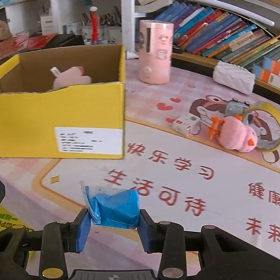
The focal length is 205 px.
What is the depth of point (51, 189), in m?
0.26
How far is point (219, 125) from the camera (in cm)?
30.1
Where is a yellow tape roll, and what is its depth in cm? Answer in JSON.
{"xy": [270, 126], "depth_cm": 36.2}
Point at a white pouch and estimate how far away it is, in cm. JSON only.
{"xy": [234, 77], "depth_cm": 44.5}
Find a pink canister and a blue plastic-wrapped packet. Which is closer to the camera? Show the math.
Pink canister: pixel (154, 52), depth: about 41.7 cm
Blue plastic-wrapped packet: pixel (117, 208), depth: about 13.3 cm
Compare the depths: 13.3 < 41.7
Closer: blue plastic-wrapped packet
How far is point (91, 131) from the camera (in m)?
0.26
